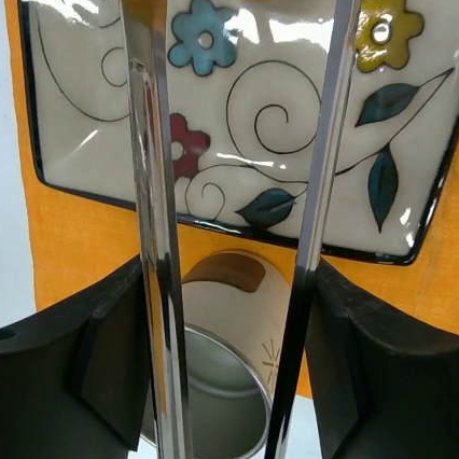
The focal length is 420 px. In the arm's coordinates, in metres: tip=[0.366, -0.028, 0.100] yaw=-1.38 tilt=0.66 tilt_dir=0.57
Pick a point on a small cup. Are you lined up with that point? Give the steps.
Small cup: pixel (236, 295)
Spot straight below the gripper: (271, 207)
Gap right in the image ≈ -0.010 m
Gap up in the image ≈ -0.036 m
Image right, in the arm's axes = (cos(yaw), sin(yaw)) = (cos(-1.38), sin(-1.38)) = (0.190, -0.982)
Image up, in the arm's axes = (-sin(yaw), cos(yaw)) = (0.982, 0.190)
Move = gap right * image right + gap up * image up = -0.010 * (0.190, -0.982) + (-0.036) * (0.982, 0.190) = (-0.037, 0.003) m
Goal = tip + move = (0.366, -0.028) + (-0.037, 0.003) = (0.329, -0.025) m
Length of the move = sqrt((-0.037)^2 + 0.003^2) = 0.037 m
Lined up (within 0.02 m)? 0.037 >= 0.02, so no
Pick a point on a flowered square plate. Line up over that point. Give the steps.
Flowered square plate: pixel (246, 58)
Spot straight below the gripper: (271, 207)
Gap right in the image ≈ -0.013 m
Gap up in the image ≈ 0.070 m
Image right, in the arm's axes = (cos(yaw), sin(yaw)) = (cos(-1.38), sin(-1.38)) = (0.190, -0.982)
Image up, in the arm's axes = (-sin(yaw), cos(yaw)) = (0.982, 0.190)
Move = gap right * image right + gap up * image up = -0.013 * (0.190, -0.982) + 0.070 * (0.982, 0.190) = (0.066, 0.026) m
Goal = tip + move = (0.366, -0.028) + (0.066, 0.026) = (0.432, -0.002) m
Length of the move = sqrt(0.066^2 + 0.026^2) = 0.071 m
Already lined up (within 0.02 m)? 0.071 >= 0.02, so no
